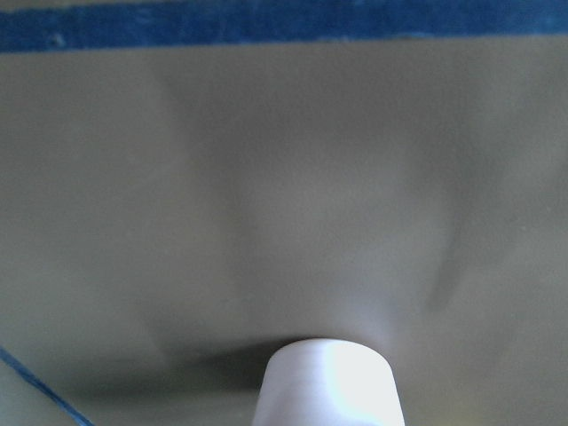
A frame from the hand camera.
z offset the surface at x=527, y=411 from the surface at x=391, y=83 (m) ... 0.13
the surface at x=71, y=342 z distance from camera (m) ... 0.20
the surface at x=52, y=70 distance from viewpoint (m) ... 0.10
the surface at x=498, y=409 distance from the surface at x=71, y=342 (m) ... 0.23
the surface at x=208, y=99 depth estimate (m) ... 0.10
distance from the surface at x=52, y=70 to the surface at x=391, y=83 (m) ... 0.08
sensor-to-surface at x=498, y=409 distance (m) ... 0.22
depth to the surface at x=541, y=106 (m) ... 0.09
